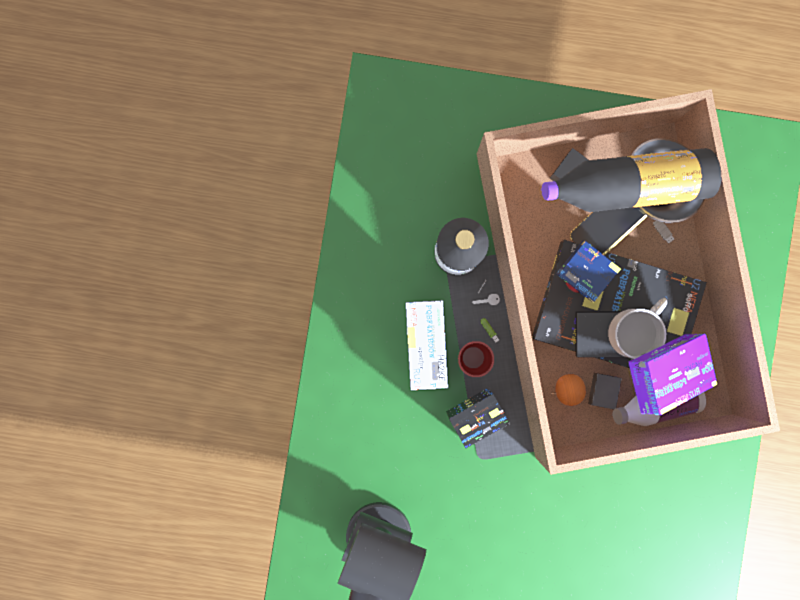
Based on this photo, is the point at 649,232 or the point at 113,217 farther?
the point at 113,217

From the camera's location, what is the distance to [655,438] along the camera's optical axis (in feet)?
6.127

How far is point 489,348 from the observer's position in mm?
1904

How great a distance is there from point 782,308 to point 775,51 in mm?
669

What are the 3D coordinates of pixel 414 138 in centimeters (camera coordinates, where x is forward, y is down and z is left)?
(201.2, -31.5, -2.8)

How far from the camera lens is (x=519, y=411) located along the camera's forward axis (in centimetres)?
199.3

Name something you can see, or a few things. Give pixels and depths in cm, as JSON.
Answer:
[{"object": "mug", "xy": [638, 331], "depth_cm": 189.7}, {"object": "bottle", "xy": [461, 246], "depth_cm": 169.2}]

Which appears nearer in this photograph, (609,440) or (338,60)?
(609,440)

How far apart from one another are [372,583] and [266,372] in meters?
1.274

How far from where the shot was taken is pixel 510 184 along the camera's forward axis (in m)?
2.004

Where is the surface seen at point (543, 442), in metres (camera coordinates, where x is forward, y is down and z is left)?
(1.788, 0.247, -0.248)

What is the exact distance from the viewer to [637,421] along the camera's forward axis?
6.209 feet

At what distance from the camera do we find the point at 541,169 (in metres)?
2.004

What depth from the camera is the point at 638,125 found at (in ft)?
6.413

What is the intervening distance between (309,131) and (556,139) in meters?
0.939

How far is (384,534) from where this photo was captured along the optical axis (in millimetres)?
1502

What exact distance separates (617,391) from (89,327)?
4.699 ft

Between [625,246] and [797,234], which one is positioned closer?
[625,246]
